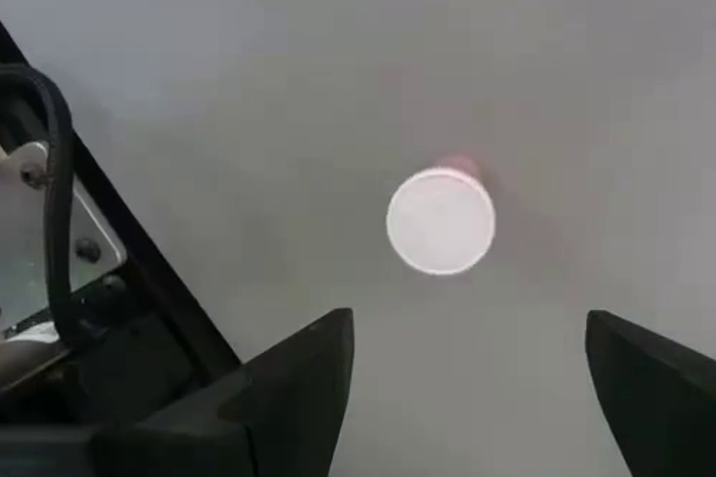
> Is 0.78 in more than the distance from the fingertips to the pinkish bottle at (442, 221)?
Nope
